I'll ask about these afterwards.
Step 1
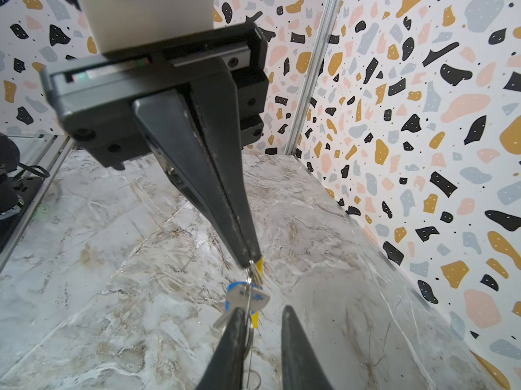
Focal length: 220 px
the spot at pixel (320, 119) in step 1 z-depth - 777 mm
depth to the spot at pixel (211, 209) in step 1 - 96 mm
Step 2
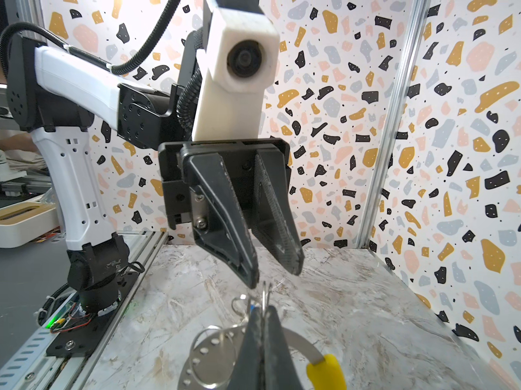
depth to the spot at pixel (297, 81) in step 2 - 689 mm
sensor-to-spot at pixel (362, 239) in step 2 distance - 840 mm
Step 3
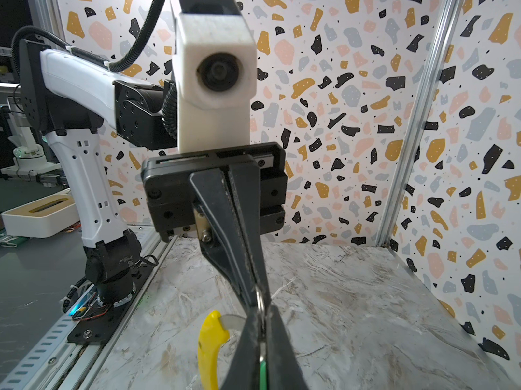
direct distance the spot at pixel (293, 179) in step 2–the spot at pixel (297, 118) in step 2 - 193 mm
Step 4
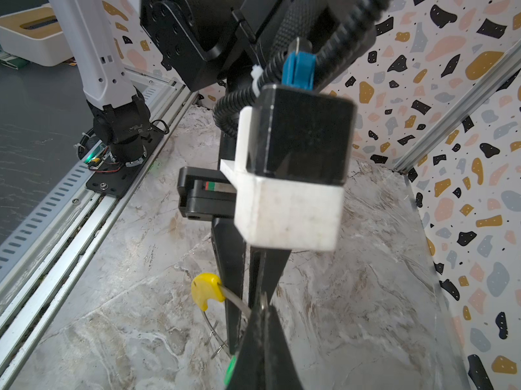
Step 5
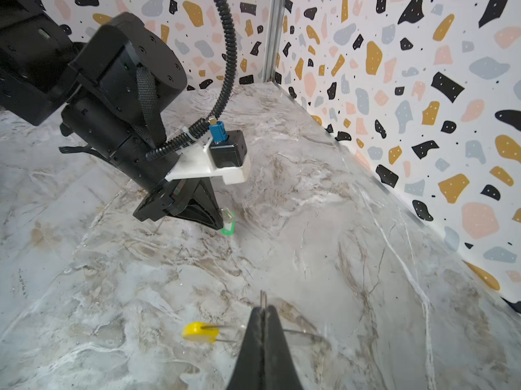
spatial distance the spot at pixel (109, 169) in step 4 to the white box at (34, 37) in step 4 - 394 mm
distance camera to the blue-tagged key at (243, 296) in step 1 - 111 mm
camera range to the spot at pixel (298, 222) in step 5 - 400 mm
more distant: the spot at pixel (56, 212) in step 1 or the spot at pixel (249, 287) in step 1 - the spot at pixel (56, 212) in step 1
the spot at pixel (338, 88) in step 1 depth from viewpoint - 695 mm
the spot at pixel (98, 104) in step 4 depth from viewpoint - 358 mm
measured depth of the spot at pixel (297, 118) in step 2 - 721 mm
